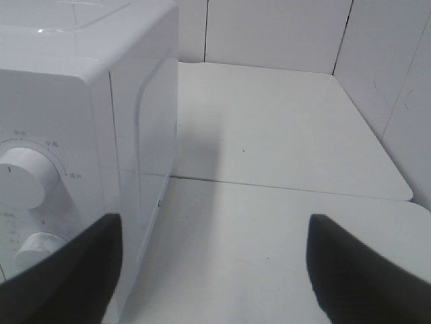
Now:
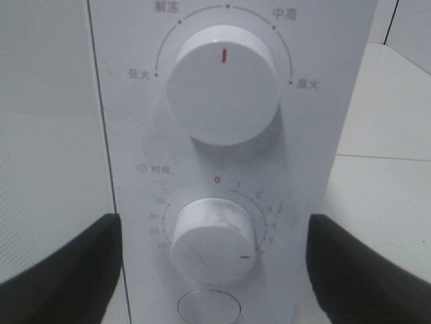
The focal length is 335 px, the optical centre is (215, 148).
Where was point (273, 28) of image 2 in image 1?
[48, 149]
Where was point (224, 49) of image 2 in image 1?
[8, 166]
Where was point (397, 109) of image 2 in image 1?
[311, 139]
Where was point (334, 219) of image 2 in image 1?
[208, 236]
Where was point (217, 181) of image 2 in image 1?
[43, 223]
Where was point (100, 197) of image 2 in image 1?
out of view
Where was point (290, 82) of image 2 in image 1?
[66, 174]
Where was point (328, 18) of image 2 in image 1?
[74, 146]
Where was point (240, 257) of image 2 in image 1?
hidden
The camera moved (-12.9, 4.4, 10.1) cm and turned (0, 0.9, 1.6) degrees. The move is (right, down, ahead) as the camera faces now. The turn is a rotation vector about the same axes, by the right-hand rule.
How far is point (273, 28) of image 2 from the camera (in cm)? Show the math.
Same point in image 1: (48, 149)
Lens distortion: small
With the camera's turn undone = (48, 149) rotated by (0, -0.9, -1.6) degrees = (41, 154)
Parallax in x = 41 - 273 = -232 px
Pixels from centre = 41 - 215 = -174 px
Depth = (focal length * move right - pixels from centre * move ahead) / parallax = (335 * (-12.9) - (-174) * 10.1) / (-232) = (-4321.5 - (-1757.4)) / (-232) = -2564.1 / (-232) = 11.1 cm
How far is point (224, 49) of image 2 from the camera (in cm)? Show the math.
Same point in image 1: (8, 166)
Lens distortion: small
With the camera's turn undone = (8, 166) rotated by (0, -0.9, -1.6) degrees = (1, 172)
Parallax in x = 1 - 224 = -223 px
Pixels from centre = 1 - 215 = -214 px
Depth = (focal length * move right - pixels from centre * move ahead) / parallax = (335 * (-12.9) - (-214) * 10.1) / (-223) = (-4321.5 - (-2161.4)) / (-223) = -2160.1 / (-223) = 9.7 cm
